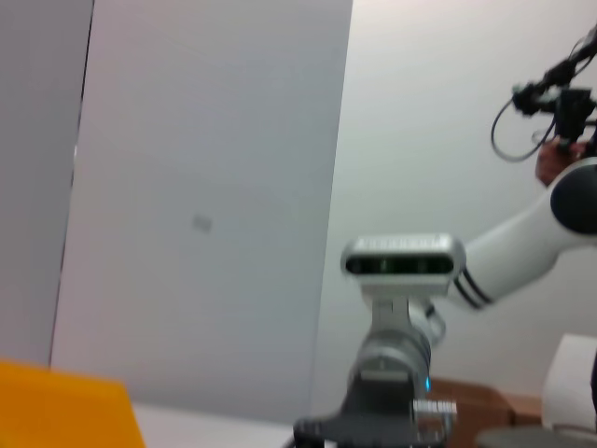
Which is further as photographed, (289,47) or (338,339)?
(338,339)

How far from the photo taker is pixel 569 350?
7.835 feet

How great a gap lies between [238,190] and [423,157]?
76.96 inches

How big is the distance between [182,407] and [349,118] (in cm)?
200.8

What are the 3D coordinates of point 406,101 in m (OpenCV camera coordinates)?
(0.538, -0.594, 2.693)

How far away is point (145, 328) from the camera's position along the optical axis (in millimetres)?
877

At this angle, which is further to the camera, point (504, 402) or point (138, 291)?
point (504, 402)

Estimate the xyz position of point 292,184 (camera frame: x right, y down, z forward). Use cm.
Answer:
(0.0, -6.8, 90.7)

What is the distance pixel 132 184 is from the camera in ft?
2.879

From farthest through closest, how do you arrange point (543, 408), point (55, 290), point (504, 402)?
point (504, 402)
point (543, 408)
point (55, 290)

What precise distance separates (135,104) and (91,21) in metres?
0.140

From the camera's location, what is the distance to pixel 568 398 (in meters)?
2.203

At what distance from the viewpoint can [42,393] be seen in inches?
18.77

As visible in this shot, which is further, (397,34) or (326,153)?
(397,34)

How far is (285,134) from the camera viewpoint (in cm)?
90.7

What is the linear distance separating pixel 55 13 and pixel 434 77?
2.207 metres

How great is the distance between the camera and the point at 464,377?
287.0cm

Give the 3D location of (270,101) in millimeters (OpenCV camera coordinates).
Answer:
(-35, -200, 905)

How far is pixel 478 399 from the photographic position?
2736mm

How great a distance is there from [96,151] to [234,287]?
296 mm

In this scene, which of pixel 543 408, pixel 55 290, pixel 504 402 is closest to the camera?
pixel 55 290

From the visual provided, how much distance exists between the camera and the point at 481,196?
8.969 ft

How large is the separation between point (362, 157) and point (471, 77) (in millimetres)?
646
